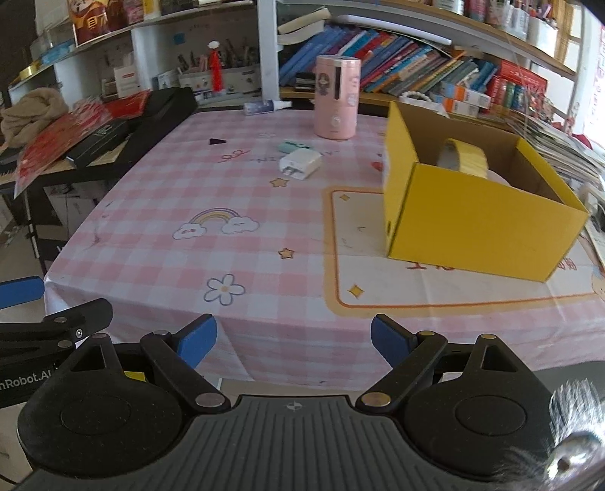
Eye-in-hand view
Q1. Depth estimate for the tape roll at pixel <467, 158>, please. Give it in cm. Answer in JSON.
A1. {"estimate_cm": 28}

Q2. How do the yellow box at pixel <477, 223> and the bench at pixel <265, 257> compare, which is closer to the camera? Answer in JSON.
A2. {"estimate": "yellow box"}

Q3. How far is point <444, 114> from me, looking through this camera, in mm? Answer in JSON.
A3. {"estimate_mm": 553}

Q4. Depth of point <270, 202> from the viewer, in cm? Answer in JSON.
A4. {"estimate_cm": 36}

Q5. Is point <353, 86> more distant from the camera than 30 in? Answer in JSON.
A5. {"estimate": false}

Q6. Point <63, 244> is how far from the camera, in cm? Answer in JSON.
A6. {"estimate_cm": 86}

